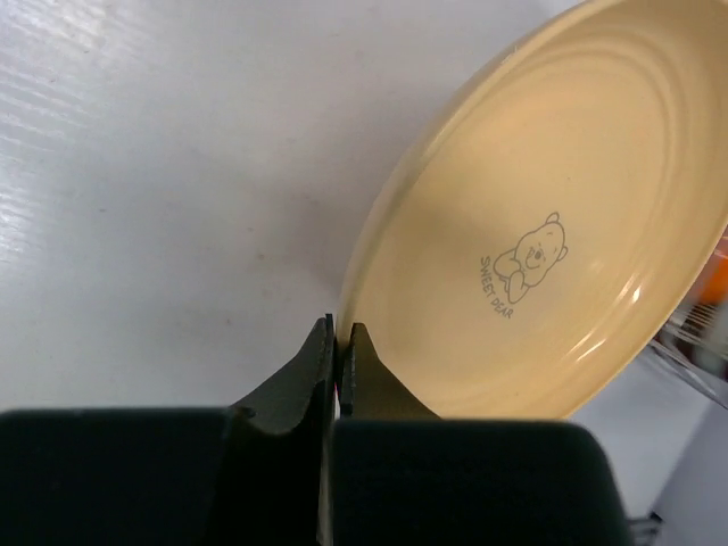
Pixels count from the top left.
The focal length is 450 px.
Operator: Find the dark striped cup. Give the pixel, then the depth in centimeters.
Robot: I don't see any dark striped cup in this image.
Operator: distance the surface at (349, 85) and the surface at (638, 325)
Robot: Looks like 19.1 cm.
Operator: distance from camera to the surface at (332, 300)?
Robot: Approximately 25.8 cm.
